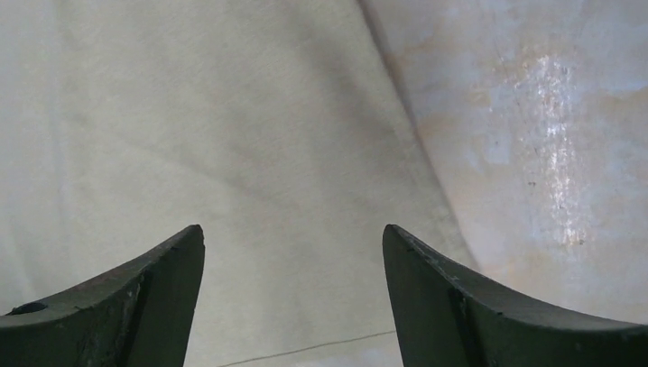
Which has the larger distance to the camera, the spot at pixel (458, 64) or the spot at pixel (78, 87)?
A) the spot at pixel (458, 64)
B) the spot at pixel (78, 87)
B
Camera distance of the spot at pixel (402, 42)?
A) 193 millimetres
B) 91 millimetres
A
Find the distance between the spot at pixel (454, 135) and the camera.
A) 139 millimetres
B) 198 millimetres
C) 97 millimetres
B
What's nearer the camera in this picture, the spot at pixel (9, 277) or the spot at pixel (313, 362)?
A) the spot at pixel (9, 277)
B) the spot at pixel (313, 362)
B
